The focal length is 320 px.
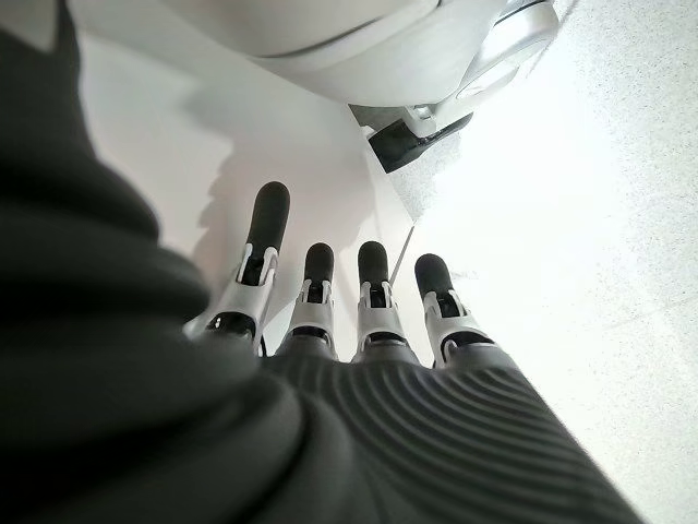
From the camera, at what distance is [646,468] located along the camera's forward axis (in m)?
0.54

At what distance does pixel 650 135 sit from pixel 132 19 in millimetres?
622

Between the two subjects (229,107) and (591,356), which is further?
(591,356)

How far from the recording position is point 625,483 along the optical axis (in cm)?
55.9

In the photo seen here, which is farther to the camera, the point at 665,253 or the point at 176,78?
the point at 665,253

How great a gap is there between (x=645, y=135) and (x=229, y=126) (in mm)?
567

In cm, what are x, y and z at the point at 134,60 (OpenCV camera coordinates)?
(-9.9, -10.8, 17.0)

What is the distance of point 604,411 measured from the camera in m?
0.55

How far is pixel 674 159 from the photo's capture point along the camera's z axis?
436 mm

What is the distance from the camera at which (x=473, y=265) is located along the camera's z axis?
58.1cm

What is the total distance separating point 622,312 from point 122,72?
0.69m

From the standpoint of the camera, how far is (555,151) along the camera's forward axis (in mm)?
492

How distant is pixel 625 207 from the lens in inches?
18.70

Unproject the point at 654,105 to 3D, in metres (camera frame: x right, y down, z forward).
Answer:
(0.454, -0.218, 0.428)

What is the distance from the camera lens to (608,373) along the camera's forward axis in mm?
537

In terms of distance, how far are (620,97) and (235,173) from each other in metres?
0.56

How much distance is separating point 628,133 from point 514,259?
0.753ft

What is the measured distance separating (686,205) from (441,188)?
0.33 meters

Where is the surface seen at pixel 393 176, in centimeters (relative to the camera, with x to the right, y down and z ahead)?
(13.0, -16.3, 59.2)

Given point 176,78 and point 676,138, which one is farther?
point 676,138

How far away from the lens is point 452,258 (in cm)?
59.1
